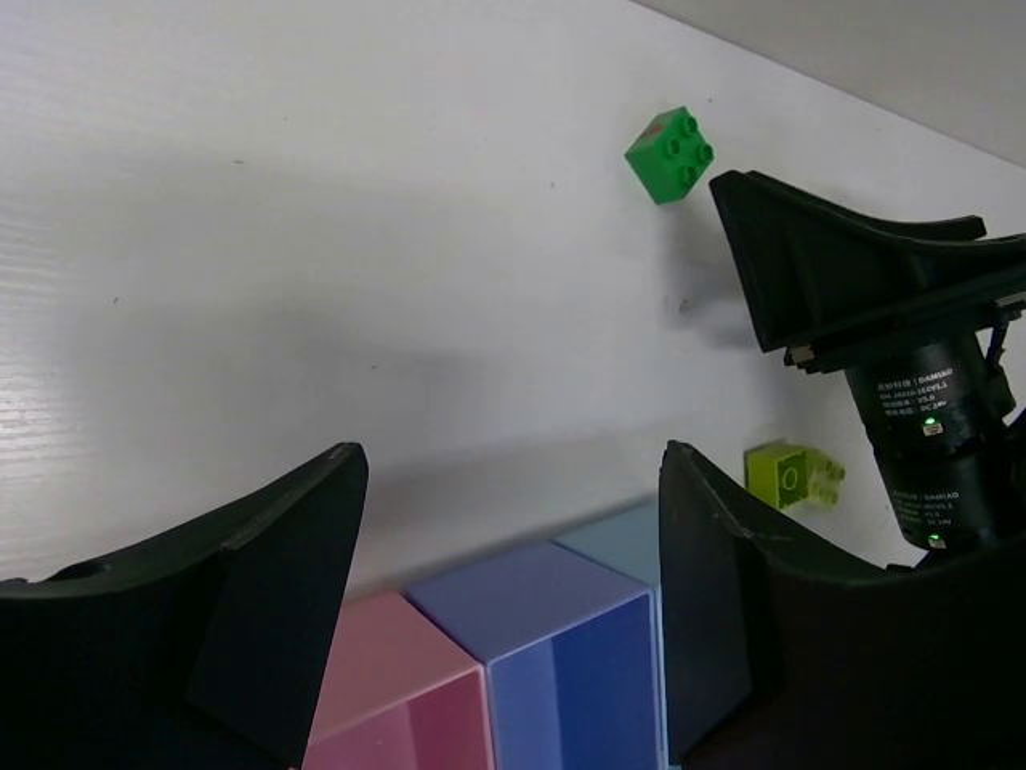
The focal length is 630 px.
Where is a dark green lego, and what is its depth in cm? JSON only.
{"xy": [670, 153], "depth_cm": 29.6}
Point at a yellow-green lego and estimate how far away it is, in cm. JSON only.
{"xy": [786, 474], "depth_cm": 36.9}
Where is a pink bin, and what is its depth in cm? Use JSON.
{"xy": [401, 706], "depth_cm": 19.9}
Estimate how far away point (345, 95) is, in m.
0.23
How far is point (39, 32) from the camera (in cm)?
18.4
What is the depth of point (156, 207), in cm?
20.3
